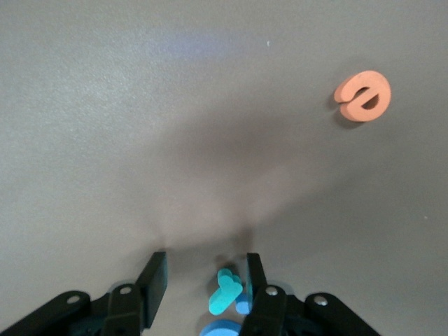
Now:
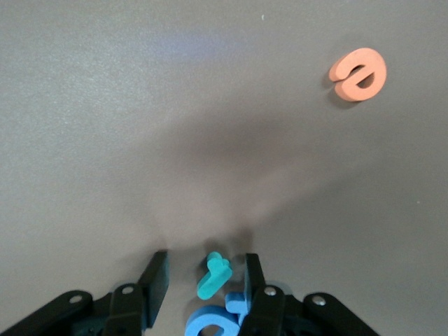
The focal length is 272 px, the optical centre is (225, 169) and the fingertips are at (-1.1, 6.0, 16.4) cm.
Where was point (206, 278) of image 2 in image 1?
[217, 293]
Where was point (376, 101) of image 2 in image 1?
[380, 121]
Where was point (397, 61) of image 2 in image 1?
[402, 82]
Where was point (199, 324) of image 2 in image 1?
out of view
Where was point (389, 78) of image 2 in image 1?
[393, 99]
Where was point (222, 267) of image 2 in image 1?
[232, 284]
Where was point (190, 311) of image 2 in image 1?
[202, 326]
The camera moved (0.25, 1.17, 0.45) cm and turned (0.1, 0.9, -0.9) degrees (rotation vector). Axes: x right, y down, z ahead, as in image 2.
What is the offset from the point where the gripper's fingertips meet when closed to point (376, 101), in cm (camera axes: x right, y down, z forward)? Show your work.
In image 1: (380, 121)
Lens distortion: small
Corrected for the turn = (380, 121) rotated by (-0.1, -0.9, 0.9) degrees = (375, 124)
Disparity in y = 124 - 101 = 23 px
Pixels from centre = 124 - 169 = -45 px
Depth = (focal length * move down - pixels from centre * move ahead) / disparity = (272 * 1.17 - (-45) * 0.45) / 23 = (318.24 - (-20.25)) / 23 = 338.49 / 23 = 14.7 cm
Right of the camera = (x - centre x) * depth / focal length = (376 - 225) * 14.7 / 272 = 8.2 cm
Down from the camera = (y - centre y) * depth / focal length = (101 - 169) * 14.7 / 272 = -3.7 cm
Offset = (right, down, depth) - fingertips = (8.2, -3.7, 14.7) - (-1.1, 6.0, 16.4) = (9.3, -9.7, -1.7) cm
Between the fingers? no
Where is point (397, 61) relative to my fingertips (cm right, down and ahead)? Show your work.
In image 1: (402, 82)
Lens distortion: small
Corrected for the turn = (402, 82) rotated by (-0.1, -0.9, 0.9) degrees = (397, 86)
Disparity in y = 86 - 61 = 25 px
Pixels from centre = 86 - 169 = -83 px
Depth = (focal length * move down - pixels from centre * move ahead) / disparity = (272 * 1.17 - (-83) * 0.45) / 25 = (318.24 - (-37.35)) / 25 = 355.59 / 25 = 14.2 cm
Right of the camera = (x - centre x) * depth / focal length = (397 - 225) * 14.2 / 272 = 9.0 cm
Down from the camera = (y - centre y) * depth / focal length = (61 - 169) * 14.2 / 272 = -5.6 cm
Offset = (right, down, depth) - fingertips = (9.0, -5.6, 14.2) - (-1.1, 6.0, 16.4) = (10.1, -11.6, -2.2) cm
Between the fingers? no
